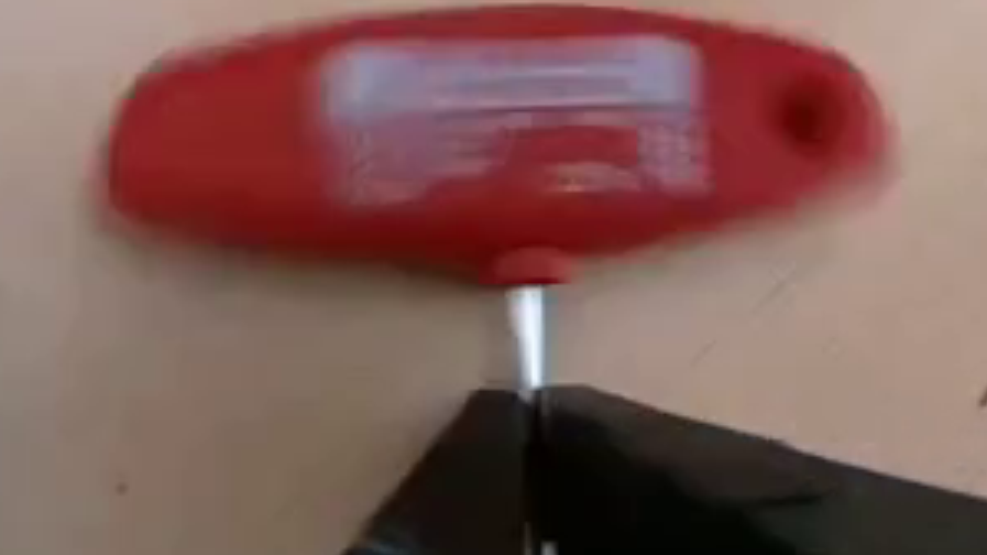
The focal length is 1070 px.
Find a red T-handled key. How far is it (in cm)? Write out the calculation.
Position in the image: (480, 143)
Endpoints: (113, 199), (807, 199)
Size in the image = 807 − 113 = 694 px
Physical size ≈ 6.8 cm
Depth = focal length × physical size / size in the image = 1070 × 6.8 / 694 = 10.5 cm
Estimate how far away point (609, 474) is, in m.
0.081
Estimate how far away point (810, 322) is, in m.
0.116
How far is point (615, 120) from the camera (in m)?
0.099
